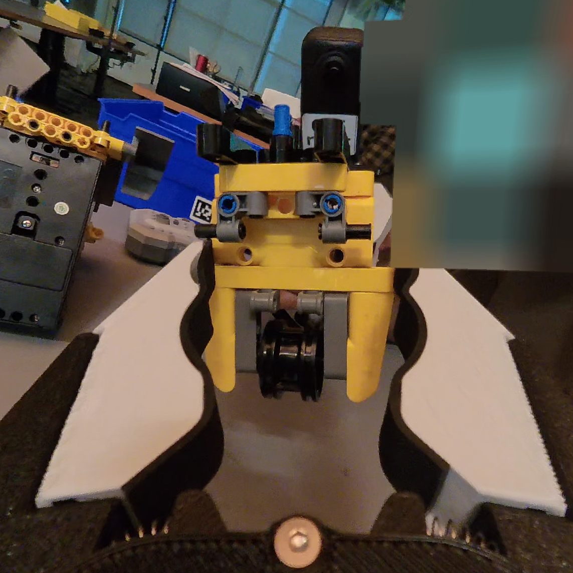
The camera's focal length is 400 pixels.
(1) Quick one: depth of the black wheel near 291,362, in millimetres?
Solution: 129
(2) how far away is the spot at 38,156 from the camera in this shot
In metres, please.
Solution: 0.236
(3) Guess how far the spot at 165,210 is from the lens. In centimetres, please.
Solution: 48.1
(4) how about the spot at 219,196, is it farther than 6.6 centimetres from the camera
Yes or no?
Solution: Yes
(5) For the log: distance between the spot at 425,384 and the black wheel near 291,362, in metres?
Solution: 0.057
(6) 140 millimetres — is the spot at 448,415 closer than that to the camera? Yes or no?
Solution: Yes
